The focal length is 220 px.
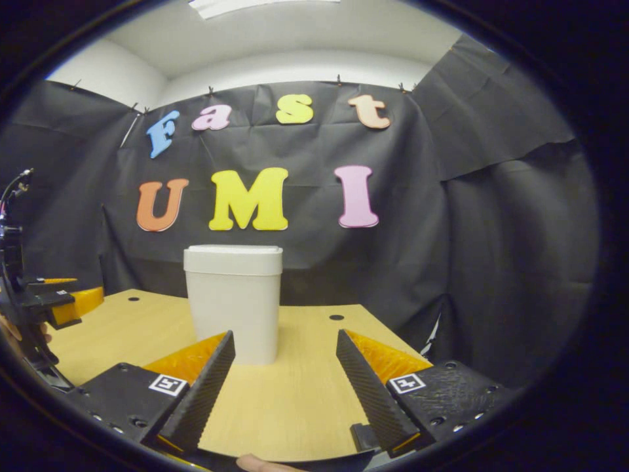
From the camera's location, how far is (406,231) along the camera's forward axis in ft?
2.739

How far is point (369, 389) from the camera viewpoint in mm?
75

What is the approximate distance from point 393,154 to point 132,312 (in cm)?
128.5

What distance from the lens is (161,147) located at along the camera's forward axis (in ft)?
2.705

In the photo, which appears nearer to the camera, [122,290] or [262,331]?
[262,331]

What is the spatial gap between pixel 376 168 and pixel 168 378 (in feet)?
3.092

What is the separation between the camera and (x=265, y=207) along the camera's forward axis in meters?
0.844

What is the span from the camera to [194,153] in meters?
0.842

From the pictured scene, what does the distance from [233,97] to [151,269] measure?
1.156m

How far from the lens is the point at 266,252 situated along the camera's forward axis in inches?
14.53

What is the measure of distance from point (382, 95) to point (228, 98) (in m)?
0.876

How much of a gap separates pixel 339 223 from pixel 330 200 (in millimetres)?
115

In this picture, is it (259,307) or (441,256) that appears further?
(441,256)

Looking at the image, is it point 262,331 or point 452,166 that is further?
point 452,166

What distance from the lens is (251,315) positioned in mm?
355

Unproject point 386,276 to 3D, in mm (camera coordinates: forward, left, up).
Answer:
(840, -309, -189)

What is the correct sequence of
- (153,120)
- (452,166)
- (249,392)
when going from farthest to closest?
(153,120)
(452,166)
(249,392)

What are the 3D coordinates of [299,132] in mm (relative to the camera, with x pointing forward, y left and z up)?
(888, 57, 565)

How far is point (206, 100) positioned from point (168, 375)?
4.586 feet

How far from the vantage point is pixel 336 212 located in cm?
83.6

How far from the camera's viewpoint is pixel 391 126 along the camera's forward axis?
33.49 inches

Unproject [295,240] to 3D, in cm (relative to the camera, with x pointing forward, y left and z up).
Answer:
(83.6, 7.4, -1.9)

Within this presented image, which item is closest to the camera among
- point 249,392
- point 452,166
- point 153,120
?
point 249,392
